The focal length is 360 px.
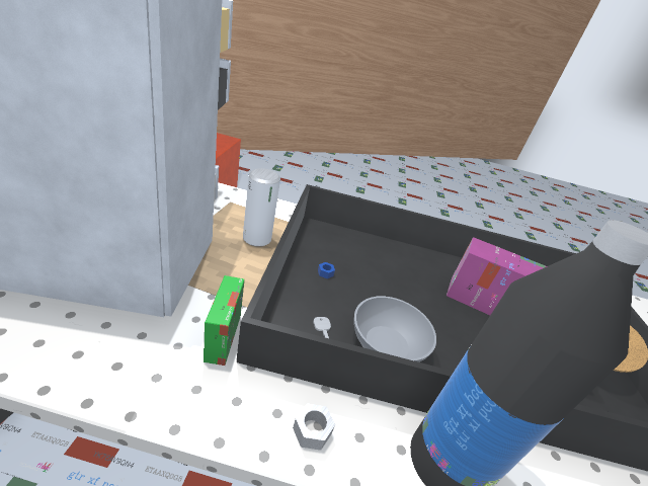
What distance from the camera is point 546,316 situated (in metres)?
0.257

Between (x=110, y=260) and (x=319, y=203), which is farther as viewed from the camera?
(x=319, y=203)

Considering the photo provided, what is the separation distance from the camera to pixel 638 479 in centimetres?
43.9

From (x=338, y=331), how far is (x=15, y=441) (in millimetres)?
1252

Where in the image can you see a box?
(223, 320)

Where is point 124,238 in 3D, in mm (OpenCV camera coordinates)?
(-232, -5, 422)

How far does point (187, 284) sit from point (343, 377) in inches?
10.68

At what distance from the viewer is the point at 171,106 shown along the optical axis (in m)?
0.361

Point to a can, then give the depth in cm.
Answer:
(260, 207), 61.4 cm

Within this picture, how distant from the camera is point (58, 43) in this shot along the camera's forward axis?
311 mm

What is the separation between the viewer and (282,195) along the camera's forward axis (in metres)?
2.831

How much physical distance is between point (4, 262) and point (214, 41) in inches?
14.85

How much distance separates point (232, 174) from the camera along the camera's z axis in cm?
256.6

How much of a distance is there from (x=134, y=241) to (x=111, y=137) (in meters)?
0.123

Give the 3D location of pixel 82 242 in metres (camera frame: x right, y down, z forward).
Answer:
(-0.284, -0.001, 0.427)

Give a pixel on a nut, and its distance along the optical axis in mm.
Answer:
(321,419), 409 mm

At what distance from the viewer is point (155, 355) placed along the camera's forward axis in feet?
1.451

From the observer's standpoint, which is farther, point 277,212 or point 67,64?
point 277,212

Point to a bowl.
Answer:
(394, 328)

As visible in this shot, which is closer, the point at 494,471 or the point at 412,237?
the point at 494,471

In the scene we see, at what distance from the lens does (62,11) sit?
0.298m
